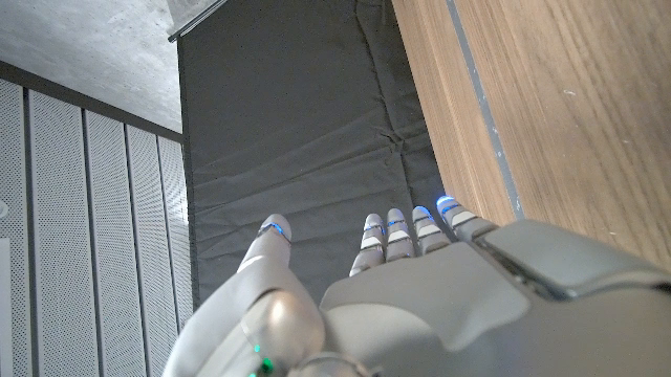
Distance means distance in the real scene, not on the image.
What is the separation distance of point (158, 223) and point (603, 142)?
194.3 centimetres

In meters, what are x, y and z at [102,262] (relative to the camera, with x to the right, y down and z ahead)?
(-1.216, 0.297, 1.206)

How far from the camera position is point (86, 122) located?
1.31m

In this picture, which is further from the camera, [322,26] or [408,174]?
[322,26]

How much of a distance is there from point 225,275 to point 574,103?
87.2cm

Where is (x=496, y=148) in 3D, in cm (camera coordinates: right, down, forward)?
(16.8, -5.0, 24.4)

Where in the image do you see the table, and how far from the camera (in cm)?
(545, 105), 16.4 cm

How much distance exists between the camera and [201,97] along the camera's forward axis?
35.95 inches

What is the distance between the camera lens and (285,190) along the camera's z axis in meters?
0.74

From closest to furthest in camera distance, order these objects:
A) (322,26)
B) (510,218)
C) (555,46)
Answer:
(555,46) < (510,218) < (322,26)

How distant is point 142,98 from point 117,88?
0.368 feet

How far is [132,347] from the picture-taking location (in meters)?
1.22

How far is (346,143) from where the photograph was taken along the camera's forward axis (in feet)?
2.22

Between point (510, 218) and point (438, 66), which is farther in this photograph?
point (438, 66)

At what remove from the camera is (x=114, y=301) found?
3.970 feet

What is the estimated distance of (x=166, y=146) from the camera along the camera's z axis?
5.619 feet

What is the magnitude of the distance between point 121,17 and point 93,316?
4.119 feet

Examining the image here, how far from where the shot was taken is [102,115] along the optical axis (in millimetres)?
1385
